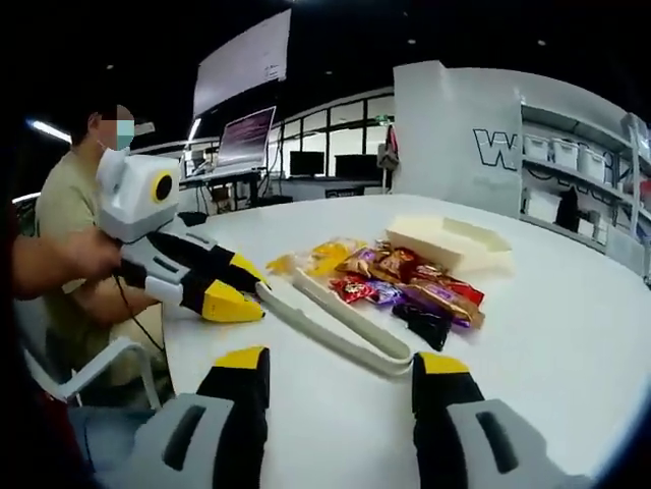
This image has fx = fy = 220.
**Question:** Range to the empty cream tray located at (x=449, y=239)?
A. 1.2 ft
B. 1.7 ft
**Answer:** A

**Question:** Is the spot at (x=391, y=117) or is the spot at (x=296, y=211) the farther one from the camera?
A. the spot at (x=391, y=117)
B. the spot at (x=296, y=211)
**Answer:** A

**Question:** What's the distance to the spot at (x=358, y=194) from the camera position?
A. 34.0 ft
B. 68.8 ft
C. 8.3 ft
D. 16.8 ft
**Answer:** C

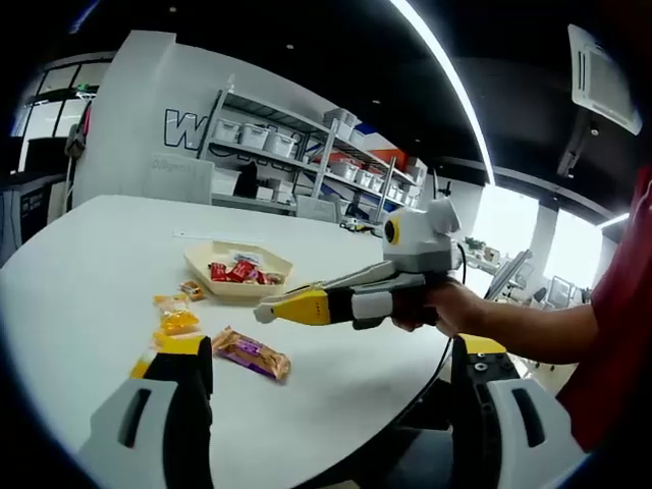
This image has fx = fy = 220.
**Question:** Range to the spot at (x=183, y=291)?
A. 3.0 ft
B. 0.9 ft
C. 1.6 ft
**Answer:** B

**Question:** Is the tray located at (x=204, y=255) or is the spot at (x=420, y=166) the farther one from the camera?
A. the spot at (x=420, y=166)
B. the tray located at (x=204, y=255)
**Answer:** A

**Question:** What's the distance to the spot at (x=358, y=153) from the camera position?
A. 6.0 ft
B. 20.3 ft
C. 37.4 ft
D. 11.0 ft
**Answer:** D

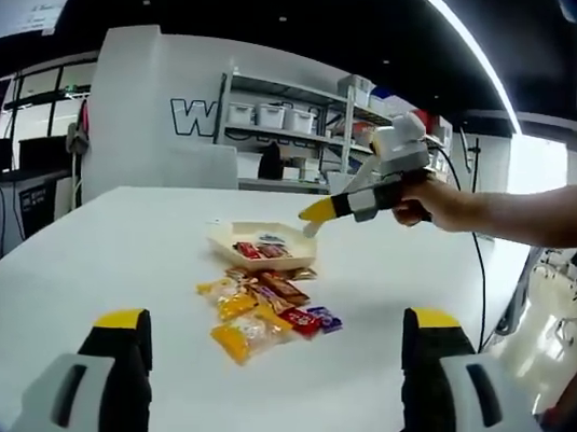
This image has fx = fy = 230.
**Question:** Range to the worktop located at (x=88, y=266)?
A. 0.8 ft
B. 1.7 ft
C. 0.2 ft
D. 0.4 ft
**Answer:** A

**Question:** Is the spot at (x=378, y=101) or is the spot at (x=178, y=276) the farther one from the camera?
A. the spot at (x=178, y=276)
B. the spot at (x=378, y=101)
**Answer:** B

**Question:** What's the distance to the spot at (x=276, y=199) from the camera position?
A. 5.5 ft
B. 8.6 ft
C. 3.6 ft
D. 13.5 ft
**Answer:** C

